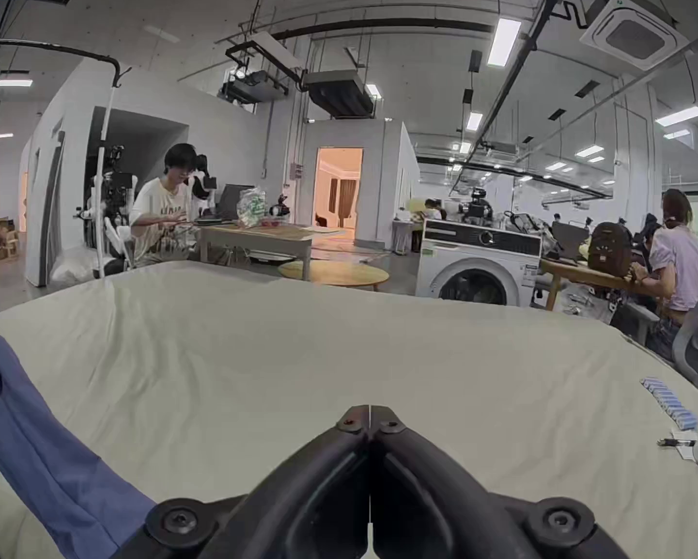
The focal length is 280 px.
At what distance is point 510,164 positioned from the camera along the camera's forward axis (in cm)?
673.8

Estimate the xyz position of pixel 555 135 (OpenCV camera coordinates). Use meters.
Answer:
(5.921, -4.293, 5.814)

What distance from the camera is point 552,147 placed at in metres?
5.98

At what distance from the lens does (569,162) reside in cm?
580.3

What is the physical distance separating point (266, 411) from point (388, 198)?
6112 mm

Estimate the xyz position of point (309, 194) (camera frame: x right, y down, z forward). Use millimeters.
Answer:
(-972, -2054, 6425)

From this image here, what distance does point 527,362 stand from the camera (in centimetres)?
49.8

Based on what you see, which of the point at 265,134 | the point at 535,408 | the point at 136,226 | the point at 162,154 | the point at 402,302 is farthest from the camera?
the point at 265,134

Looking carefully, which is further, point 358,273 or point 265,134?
point 265,134

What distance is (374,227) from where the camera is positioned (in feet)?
20.37

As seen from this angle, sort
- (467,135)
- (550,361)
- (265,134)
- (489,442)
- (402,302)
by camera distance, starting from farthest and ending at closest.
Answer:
(467,135), (265,134), (402,302), (550,361), (489,442)

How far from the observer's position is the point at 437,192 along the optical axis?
7.39m

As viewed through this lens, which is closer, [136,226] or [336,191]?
[136,226]

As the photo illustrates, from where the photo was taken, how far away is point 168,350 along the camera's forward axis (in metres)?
0.45

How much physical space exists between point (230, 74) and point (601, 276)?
669.7cm

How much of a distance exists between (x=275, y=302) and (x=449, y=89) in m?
8.42

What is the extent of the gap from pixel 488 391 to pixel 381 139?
6349 millimetres

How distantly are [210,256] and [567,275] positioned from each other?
2101mm

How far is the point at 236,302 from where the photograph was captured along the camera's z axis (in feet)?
2.46

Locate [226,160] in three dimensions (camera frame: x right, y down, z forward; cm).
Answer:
(-252.9, -242.3, 498.8)

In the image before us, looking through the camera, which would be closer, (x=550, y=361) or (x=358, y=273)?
(x=550, y=361)

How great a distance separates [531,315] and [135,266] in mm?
2153

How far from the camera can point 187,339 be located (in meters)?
0.51
